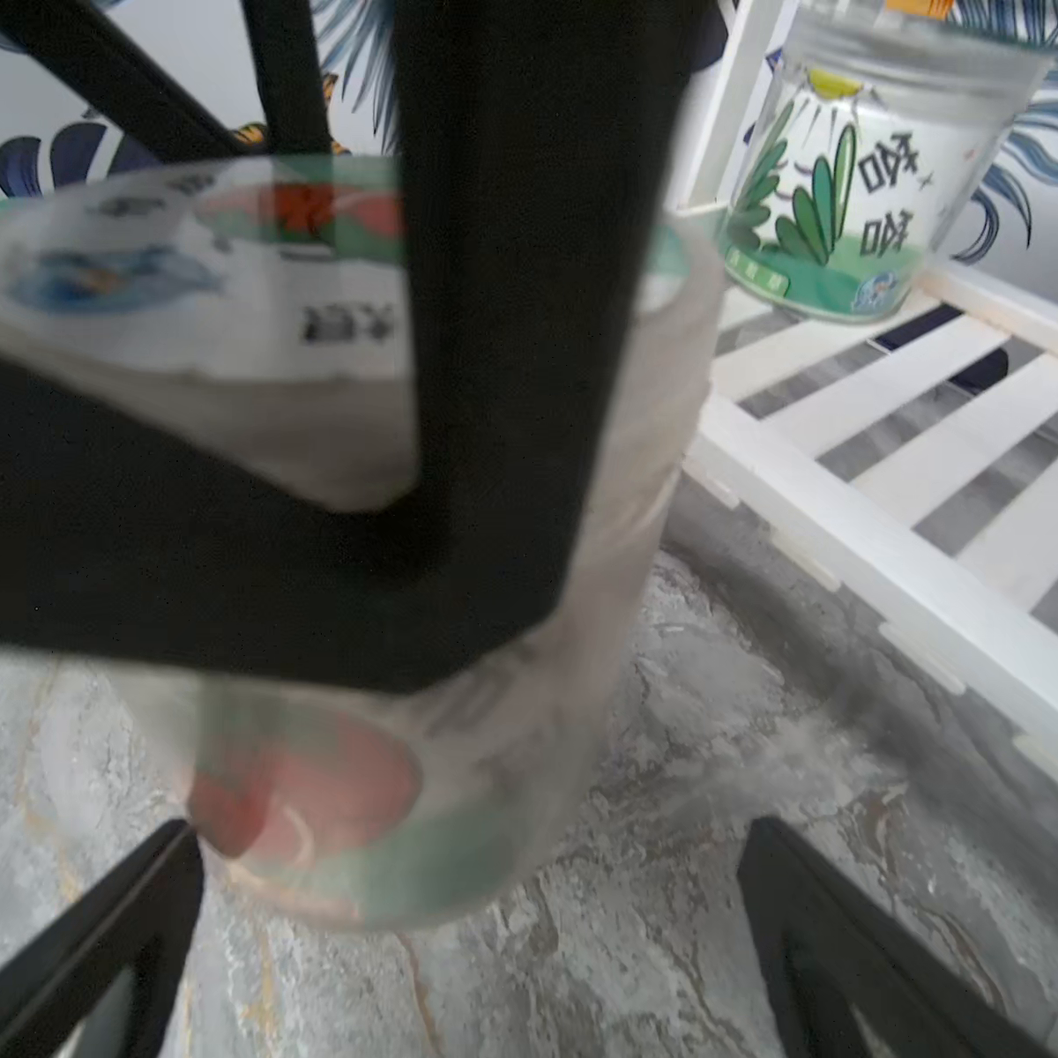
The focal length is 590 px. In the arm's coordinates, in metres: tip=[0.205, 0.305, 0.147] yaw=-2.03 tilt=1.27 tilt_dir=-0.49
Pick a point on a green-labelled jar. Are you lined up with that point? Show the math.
Green-labelled jar: at (859, 183)
Where the gripper would land if it went straight down: (435, 1016)
Error right in the picture ≈ 0.128 m
Error up in the picture ≈ 0.196 m
Picture right, in the arm's axes = (cos(yaw), sin(yaw)) = (cos(-2.03), sin(-2.03)) = (-0.443, -0.896)
Picture up, in the arm's axes = (-sin(yaw), cos(yaw)) = (0.896, -0.443)
Move = error right × picture right + error up × picture up = 0.128 × (-0.443, -0.896) + 0.196 × (0.896, -0.443) = (0.119, -0.202) m
New position = tip + move = (0.205, 0.305) + (0.119, -0.202) = (0.324, 0.103) m
Length of the move = √(0.119² + (-0.202)²) = 0.234 m
Lined up (within 0.02 m)? 0.234 ≥ 0.02, so no
